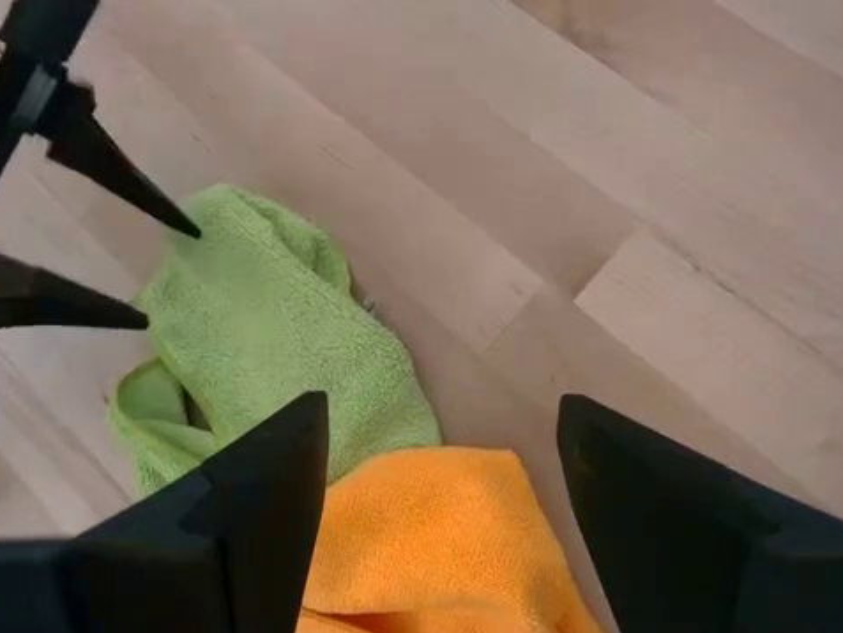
How far sideways must you move the gripper to be aligned with the green cloth near 265,335 in inches? Use signs: + is right. -3.1
Along the approach direction, how far must the gripper still advance to reach the orange towel near 439,563 in inches? 3.5
wrist cam: the orange towel near 439,563 above or below the jaws' center line, how far
In inches, please. Positive means up. -4.7
How much further along its pointing direction must the tool tip go to reach the level of the green cloth near 265,335 in inches? 6.6
